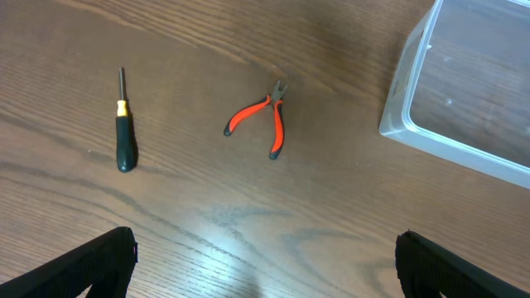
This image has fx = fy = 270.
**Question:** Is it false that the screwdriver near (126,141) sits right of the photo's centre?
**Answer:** Yes.

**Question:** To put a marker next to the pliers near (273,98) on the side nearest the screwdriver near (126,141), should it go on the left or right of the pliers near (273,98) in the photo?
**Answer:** Left.

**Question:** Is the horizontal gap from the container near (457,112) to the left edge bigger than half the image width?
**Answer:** Yes.

